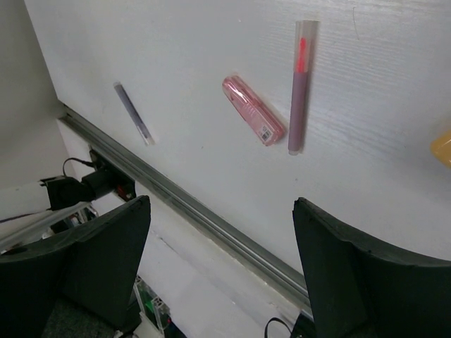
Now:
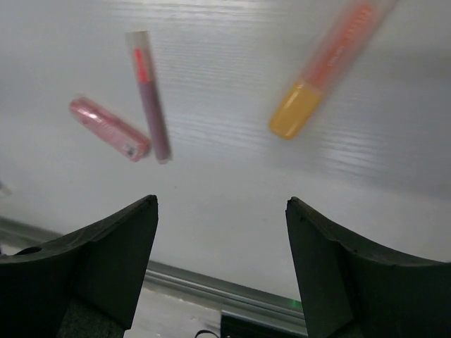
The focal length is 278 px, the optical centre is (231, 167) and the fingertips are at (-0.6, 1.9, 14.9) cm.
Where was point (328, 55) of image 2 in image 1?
out of view
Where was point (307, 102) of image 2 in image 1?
out of view
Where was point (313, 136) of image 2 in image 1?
out of view
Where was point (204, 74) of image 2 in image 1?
[368, 75]
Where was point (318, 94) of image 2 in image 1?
out of view
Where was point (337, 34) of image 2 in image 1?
out of view
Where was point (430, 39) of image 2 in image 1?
out of view
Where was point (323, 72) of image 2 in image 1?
out of view
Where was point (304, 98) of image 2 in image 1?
out of view
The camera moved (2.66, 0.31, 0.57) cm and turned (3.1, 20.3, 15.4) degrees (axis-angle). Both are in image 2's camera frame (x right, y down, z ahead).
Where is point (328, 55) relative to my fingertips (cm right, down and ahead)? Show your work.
In image 1: out of view, so can't triangulate
Depth by eye ≈ 18.1 cm
Right of the camera = (x - centre x) · depth / focal length = (328 - 231) · 18.1 / 278 = 6.3 cm
Down from the camera = (y - centre y) · depth / focal length = (55 - 167) · 18.1 / 278 = -7.3 cm
Offset = (right, down, depth) - fingertips = (6.3, -7.3, 18.1) - (-0.6, 1.9, 14.9) = (6.9, -9.2, 3.2) cm
Between the fingers? no
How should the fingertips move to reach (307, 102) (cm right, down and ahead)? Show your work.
In image 1: out of view, so can't triangulate
Depth by eye ≈ 19.7 cm
Right of the camera = (x - centre x) · depth / focal length = (307 - 231) · 19.7 / 278 = 5.4 cm
Down from the camera = (y - centre y) · depth / focal length = (102 - 167) · 19.7 / 278 = -4.6 cm
Offset = (right, down, depth) - fingertips = (5.4, -4.6, 19.7) - (-0.6, 1.9, 14.9) = (6.0, -6.5, 4.8) cm
Between the fingers? no
